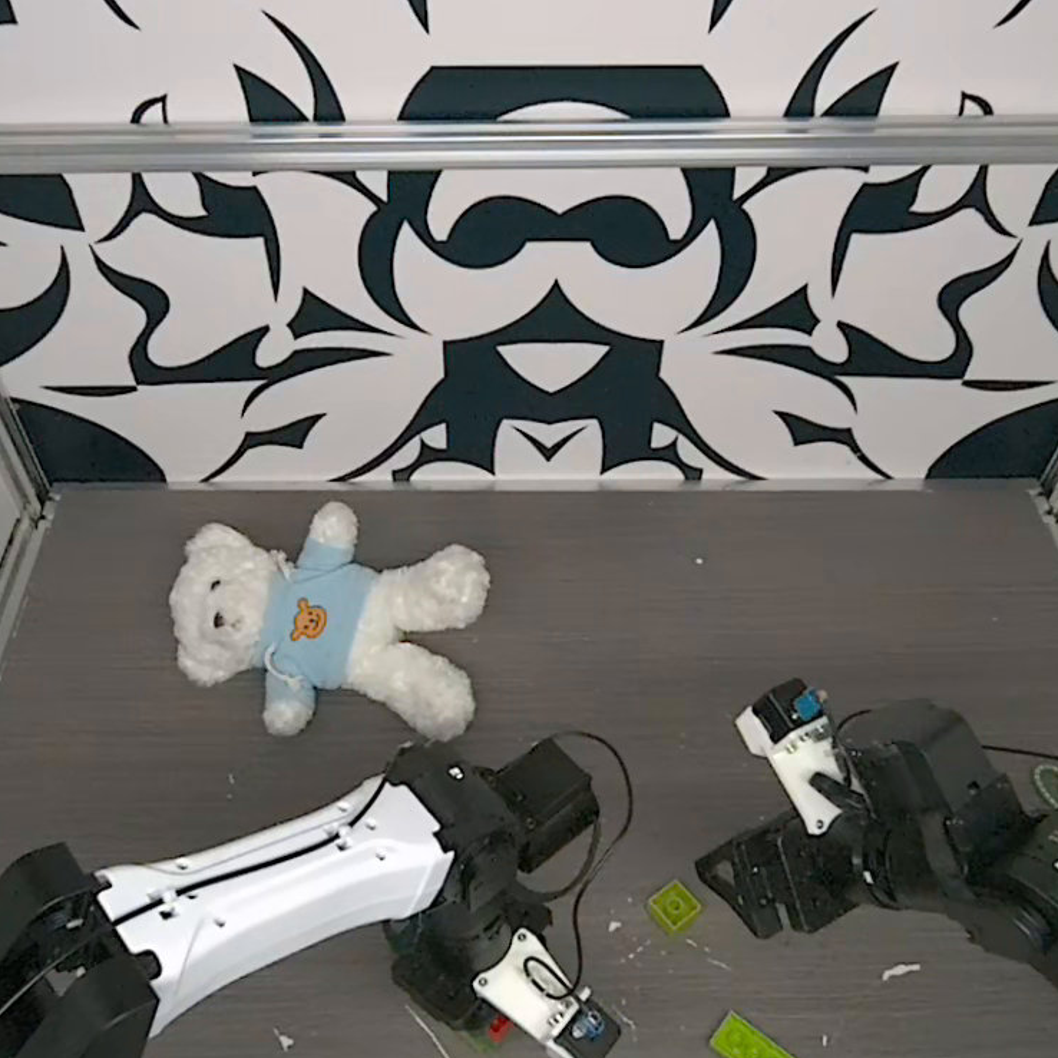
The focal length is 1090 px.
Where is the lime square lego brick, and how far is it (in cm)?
(674, 906), 90.2 cm
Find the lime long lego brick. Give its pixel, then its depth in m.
(749, 1050), 0.842 m
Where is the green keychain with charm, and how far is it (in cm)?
(1054, 787), 99.8 cm
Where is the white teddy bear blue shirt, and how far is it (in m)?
(304, 622), 1.010 m
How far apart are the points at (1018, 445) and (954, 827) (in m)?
0.81
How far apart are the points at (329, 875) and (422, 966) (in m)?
0.23
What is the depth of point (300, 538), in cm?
103.3
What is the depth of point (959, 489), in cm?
124.8
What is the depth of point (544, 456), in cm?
124.6
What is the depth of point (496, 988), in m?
0.71
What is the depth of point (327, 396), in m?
1.17
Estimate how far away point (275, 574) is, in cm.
102.8
